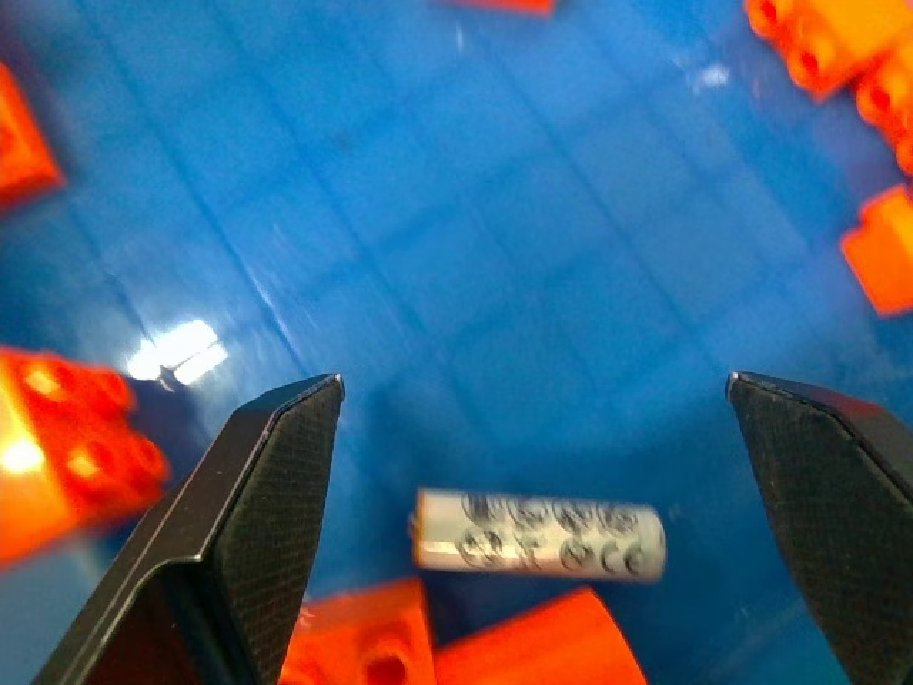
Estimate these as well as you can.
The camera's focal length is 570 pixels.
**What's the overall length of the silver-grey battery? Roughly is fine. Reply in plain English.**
End to end, the silver-grey battery spans about 0.05 m.

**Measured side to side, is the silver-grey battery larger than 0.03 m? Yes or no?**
No.

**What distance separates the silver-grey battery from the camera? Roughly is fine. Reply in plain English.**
Relative to the camera, the silver-grey battery sits at a depth of 0.11 m.

